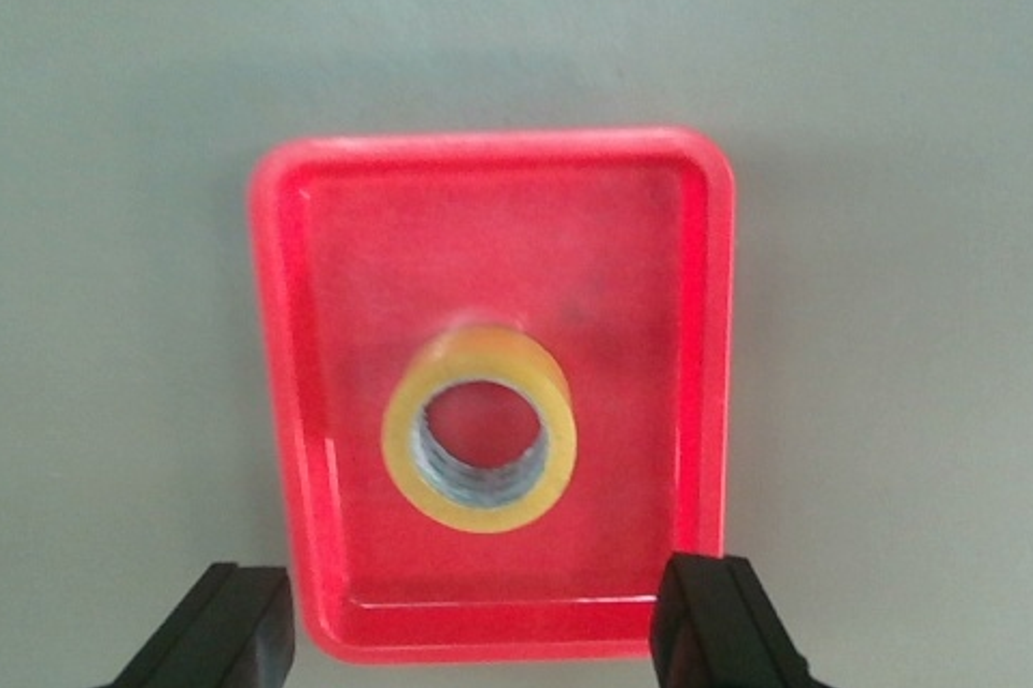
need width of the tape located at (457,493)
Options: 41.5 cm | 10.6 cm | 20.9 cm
10.6 cm
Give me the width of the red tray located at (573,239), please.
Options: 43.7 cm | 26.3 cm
26.3 cm
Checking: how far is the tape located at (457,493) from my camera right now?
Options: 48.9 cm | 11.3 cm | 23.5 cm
48.9 cm
